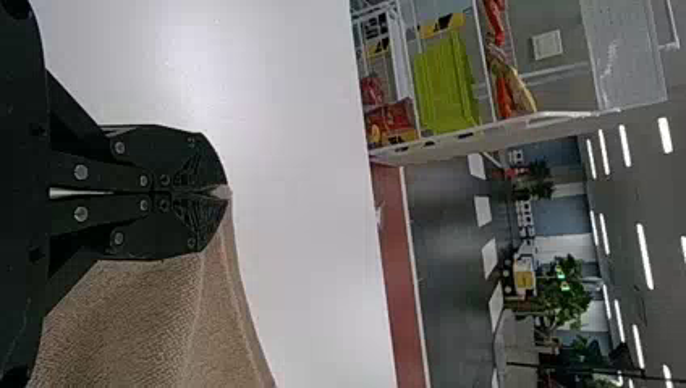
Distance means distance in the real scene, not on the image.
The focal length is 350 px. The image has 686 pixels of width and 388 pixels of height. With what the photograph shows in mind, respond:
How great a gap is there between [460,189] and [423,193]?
1.883 m

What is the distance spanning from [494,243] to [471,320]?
317.4 centimetres

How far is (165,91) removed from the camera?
0.243 metres

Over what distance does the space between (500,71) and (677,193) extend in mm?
5470

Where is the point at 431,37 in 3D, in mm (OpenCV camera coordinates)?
(494, -870, 1961)

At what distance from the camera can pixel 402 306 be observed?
2.708 meters

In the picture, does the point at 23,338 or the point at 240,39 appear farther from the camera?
the point at 240,39

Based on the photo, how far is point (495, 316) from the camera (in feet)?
20.904

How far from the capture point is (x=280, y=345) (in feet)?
1.011

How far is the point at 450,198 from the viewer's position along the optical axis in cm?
469.9

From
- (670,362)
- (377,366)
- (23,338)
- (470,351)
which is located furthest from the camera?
(670,362)

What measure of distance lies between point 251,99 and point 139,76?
0.341 ft

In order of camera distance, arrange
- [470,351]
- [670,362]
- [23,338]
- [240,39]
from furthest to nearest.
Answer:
[670,362], [470,351], [240,39], [23,338]

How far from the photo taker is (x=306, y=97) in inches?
15.73

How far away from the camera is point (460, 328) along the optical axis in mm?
4102

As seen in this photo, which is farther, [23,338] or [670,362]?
[670,362]

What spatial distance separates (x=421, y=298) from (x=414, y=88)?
222.9 cm

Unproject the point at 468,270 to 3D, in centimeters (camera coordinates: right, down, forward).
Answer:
(176.9, 110.9, 494.3)

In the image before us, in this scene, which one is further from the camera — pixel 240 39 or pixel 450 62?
pixel 450 62

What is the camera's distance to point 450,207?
4.616m

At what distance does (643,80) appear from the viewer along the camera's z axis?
1228mm

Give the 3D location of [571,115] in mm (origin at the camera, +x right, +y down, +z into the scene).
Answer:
(811, -273, 1231)

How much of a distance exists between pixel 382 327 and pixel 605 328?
12629mm
